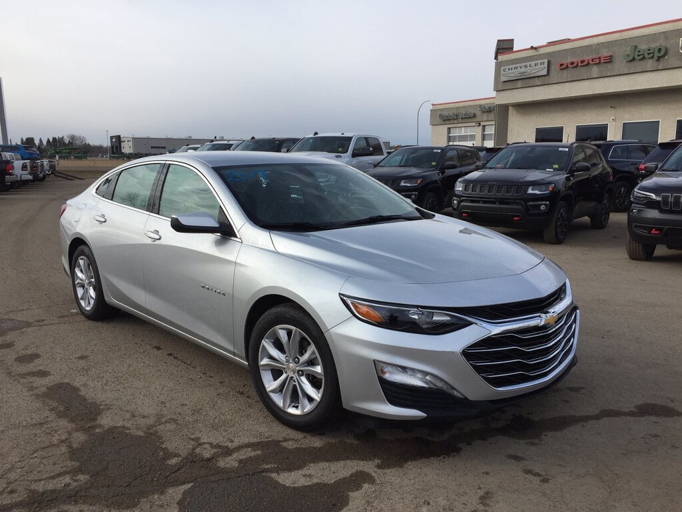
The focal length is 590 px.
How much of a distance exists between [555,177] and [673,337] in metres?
5.36

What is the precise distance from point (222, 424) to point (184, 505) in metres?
0.84

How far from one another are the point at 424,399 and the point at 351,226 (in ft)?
4.76

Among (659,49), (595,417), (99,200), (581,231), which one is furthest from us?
(659,49)

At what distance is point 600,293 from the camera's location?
6.78 metres

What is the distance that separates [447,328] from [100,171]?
46.8 meters

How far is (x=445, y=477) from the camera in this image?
3.05 m

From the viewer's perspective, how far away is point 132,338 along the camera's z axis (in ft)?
17.1

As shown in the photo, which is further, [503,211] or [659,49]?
[659,49]

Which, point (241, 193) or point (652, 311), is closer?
point (241, 193)

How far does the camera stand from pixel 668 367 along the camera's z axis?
14.9 feet

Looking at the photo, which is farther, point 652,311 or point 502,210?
point 502,210

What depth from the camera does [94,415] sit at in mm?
3740

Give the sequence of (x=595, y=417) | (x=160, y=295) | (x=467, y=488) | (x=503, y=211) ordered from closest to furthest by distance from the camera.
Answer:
(x=467, y=488) < (x=595, y=417) < (x=160, y=295) < (x=503, y=211)

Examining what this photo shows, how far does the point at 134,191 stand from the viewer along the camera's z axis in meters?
5.05

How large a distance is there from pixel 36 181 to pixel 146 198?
28271 mm

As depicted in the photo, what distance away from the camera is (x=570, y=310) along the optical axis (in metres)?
3.70

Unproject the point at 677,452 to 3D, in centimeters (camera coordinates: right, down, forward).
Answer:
(187, 109, 329)

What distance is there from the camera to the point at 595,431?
139 inches

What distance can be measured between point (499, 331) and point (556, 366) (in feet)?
2.21

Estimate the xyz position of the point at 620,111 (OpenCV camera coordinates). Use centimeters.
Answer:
(1412, -729, 2983)

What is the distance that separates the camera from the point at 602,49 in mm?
28828

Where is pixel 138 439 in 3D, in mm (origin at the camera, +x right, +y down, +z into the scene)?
(-1178, 1065, 3439)
